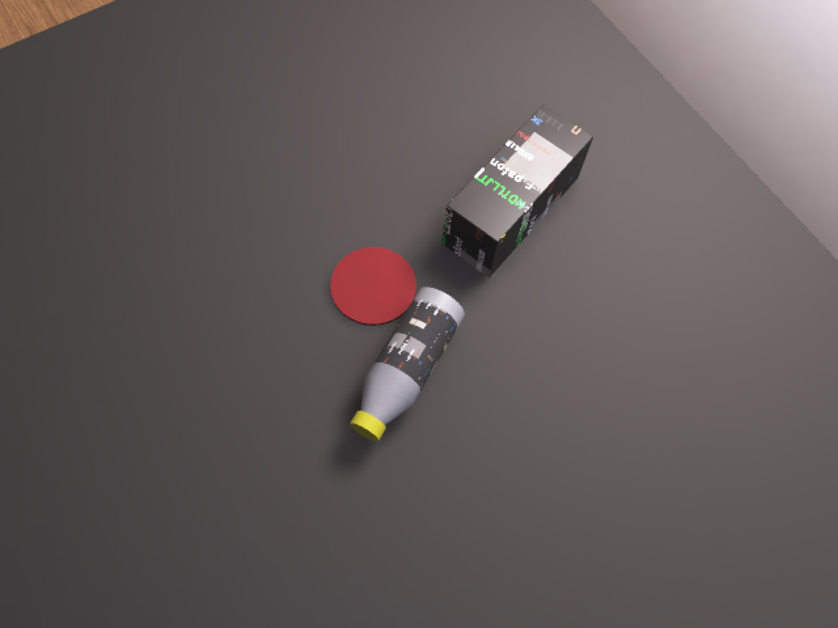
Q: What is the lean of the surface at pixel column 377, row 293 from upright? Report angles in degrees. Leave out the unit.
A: 90
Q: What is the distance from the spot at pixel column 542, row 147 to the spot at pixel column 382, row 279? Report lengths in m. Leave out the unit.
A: 0.204
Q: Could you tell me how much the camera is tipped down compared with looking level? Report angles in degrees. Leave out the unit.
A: 66
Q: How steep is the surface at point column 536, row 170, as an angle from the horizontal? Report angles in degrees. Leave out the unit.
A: 0
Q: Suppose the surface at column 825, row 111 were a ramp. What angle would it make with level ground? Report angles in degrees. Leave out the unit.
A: 90
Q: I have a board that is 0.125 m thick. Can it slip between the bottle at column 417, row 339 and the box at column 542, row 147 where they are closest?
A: no
